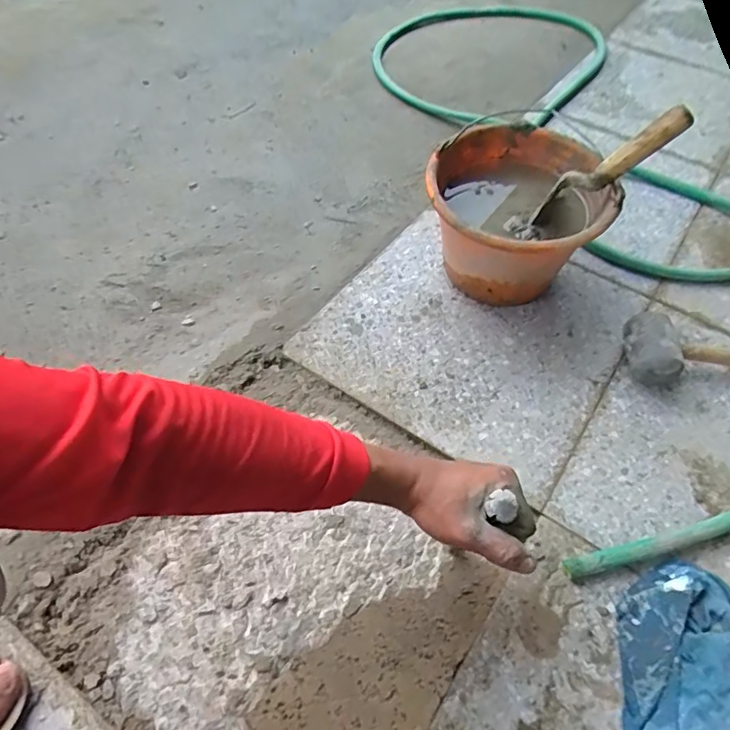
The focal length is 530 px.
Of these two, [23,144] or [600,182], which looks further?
[23,144]

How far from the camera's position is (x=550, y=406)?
671mm

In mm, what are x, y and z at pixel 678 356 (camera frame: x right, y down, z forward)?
(381, -10, 649)

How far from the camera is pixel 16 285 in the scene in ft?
2.644

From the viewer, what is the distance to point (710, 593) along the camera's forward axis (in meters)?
0.535

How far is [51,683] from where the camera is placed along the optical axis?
19.17 inches

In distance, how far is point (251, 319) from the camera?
0.741 metres

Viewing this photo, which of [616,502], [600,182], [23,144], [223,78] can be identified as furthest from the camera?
[223,78]

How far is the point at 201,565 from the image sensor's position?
55.8 cm

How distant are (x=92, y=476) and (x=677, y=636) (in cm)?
52.8

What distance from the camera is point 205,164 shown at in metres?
0.975

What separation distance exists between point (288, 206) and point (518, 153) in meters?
0.376

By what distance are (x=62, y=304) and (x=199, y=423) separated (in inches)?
21.82

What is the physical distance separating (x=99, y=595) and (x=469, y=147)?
0.721 meters

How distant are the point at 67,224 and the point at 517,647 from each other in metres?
0.890

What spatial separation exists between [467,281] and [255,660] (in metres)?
0.521

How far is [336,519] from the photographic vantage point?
0.592 m

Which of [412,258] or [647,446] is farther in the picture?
[412,258]

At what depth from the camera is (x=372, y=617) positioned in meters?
0.533

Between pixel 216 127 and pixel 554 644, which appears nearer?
pixel 554 644

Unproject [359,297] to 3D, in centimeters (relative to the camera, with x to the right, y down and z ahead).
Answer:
(-0.8, -9.8, 77.0)

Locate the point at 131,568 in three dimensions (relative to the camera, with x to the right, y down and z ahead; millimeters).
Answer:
(-241, 211, 552)

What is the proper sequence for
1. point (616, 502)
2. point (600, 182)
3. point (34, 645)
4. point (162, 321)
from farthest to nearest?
point (162, 321) → point (600, 182) → point (616, 502) → point (34, 645)
